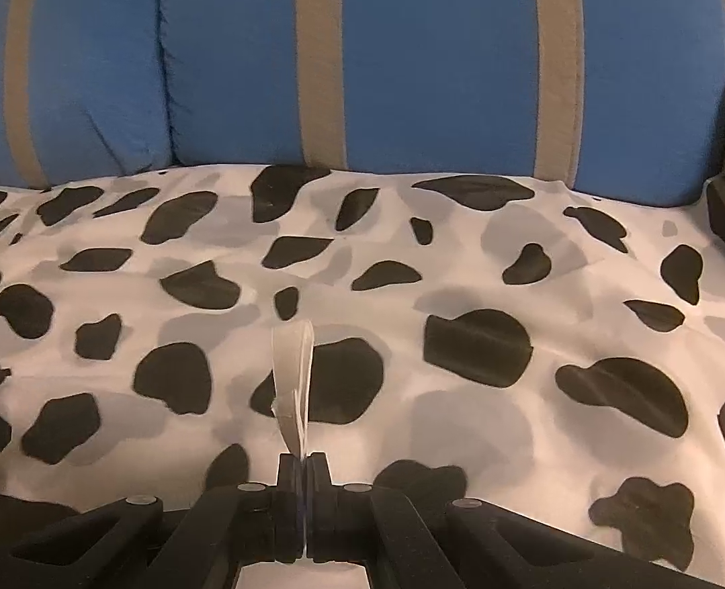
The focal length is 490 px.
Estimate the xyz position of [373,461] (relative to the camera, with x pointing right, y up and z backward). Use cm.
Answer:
(0.7, -8.8, -25.7)

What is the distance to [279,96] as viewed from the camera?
0.460m

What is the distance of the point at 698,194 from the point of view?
1.348 feet

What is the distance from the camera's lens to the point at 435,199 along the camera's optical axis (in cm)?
41.9

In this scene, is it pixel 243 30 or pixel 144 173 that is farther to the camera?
pixel 144 173

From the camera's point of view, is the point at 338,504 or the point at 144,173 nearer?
the point at 338,504

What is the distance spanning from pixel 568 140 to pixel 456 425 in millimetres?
300

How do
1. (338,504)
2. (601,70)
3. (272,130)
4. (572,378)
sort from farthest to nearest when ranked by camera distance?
(272,130)
(601,70)
(572,378)
(338,504)

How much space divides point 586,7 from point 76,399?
1.681 feet

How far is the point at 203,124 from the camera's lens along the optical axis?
50.1 centimetres

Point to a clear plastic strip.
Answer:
(293, 375)

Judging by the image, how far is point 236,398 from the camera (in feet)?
0.961

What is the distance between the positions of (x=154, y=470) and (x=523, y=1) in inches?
18.05

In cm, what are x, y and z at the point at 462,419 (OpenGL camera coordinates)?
(5.5, -6.6, -26.1)

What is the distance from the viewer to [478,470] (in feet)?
0.769

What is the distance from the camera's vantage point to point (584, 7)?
0.362 meters

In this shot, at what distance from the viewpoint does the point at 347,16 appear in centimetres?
41.2

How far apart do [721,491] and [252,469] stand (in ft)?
0.854
